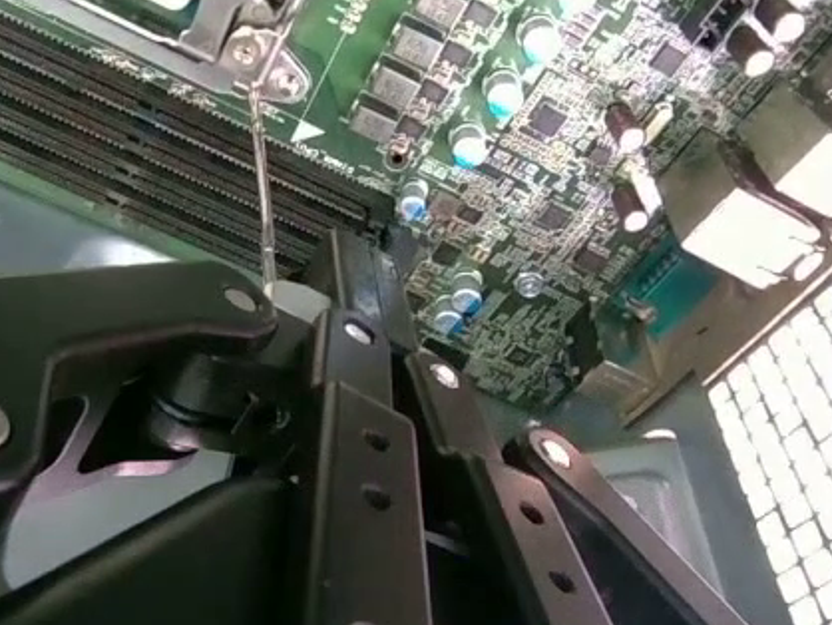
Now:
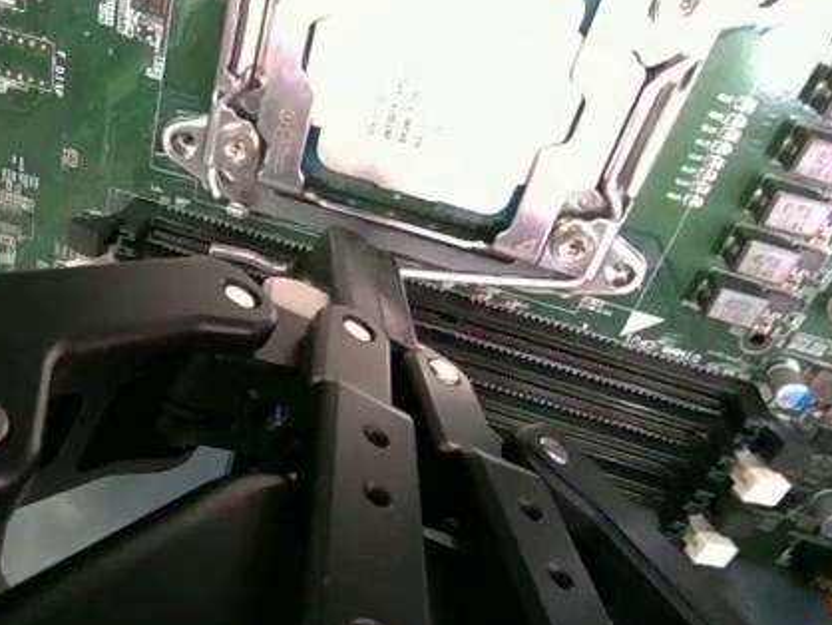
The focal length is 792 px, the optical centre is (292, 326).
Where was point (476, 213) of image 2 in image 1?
[164, 9]
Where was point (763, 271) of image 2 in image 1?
[392, 95]
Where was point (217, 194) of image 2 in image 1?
out of view
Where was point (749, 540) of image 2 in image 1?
hidden
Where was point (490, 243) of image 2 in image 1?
[177, 40]
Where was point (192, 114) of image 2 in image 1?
out of view
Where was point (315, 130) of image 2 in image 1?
out of view
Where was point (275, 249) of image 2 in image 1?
out of view
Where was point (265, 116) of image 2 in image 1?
out of view
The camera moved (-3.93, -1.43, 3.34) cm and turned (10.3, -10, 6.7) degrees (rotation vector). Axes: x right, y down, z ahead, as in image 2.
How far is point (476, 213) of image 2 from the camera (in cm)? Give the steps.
Match in image 1: (164, 9)
Lens distortion: small
With the camera's turn undone = (164, 9) rotated by (-10.3, 10, -6.7) degrees = (281, 176)
Shift in x = 281 − 476 = -195 px
Pixels from centre = 281 − 292 = -11 px
Depth = (focal length × move right − pixels from centre × move ahead) / shift = (792 × (-3.93) − (-11) × 3.34) / (-195) = (-3112.56 − (-36.74)) / (-195) = -3075.82 / (-195) = 15.8 cm
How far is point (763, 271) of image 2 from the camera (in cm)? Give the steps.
Match in image 1: (392, 95)
Lens distortion: small
With the camera's turn undone = (392, 95) rotated by (-10.3, 10, -6.7) degrees = (511, 220)
Shift in x = 511 − 763 = -252 px
Pixels from centre = 511 − 292 = 219 px
Depth = (focal length × move right − pixels from centre × move ahead) / shift = (792 × (-3.93) − 219 × 3.34) / (-252) = (-3112.56 − 731.46) / (-252) = -3844.02 / (-252) = 15.3 cm
